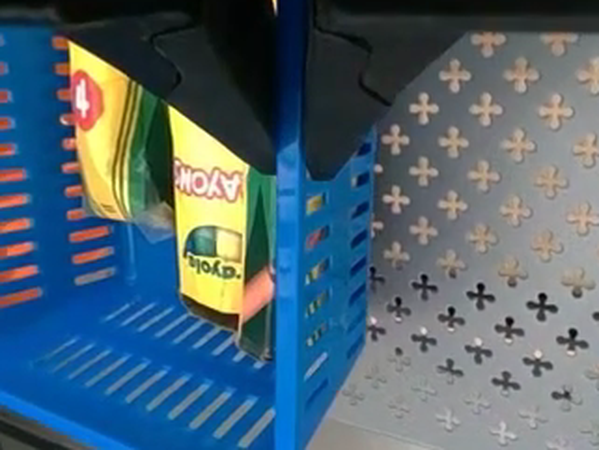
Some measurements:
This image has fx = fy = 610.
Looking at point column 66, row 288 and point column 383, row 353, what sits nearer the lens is point column 383, row 353.
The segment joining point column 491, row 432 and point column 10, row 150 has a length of 16.4 centimetres.
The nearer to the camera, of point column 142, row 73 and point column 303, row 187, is point column 142, row 73.
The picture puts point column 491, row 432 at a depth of 16.4 centimetres.
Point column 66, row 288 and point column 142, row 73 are 15.7 centimetres apart.
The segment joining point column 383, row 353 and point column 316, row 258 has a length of 6.6 centimetres.
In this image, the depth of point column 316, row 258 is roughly 12.1 centimetres.
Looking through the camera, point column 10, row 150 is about 19.1 centimetres away.
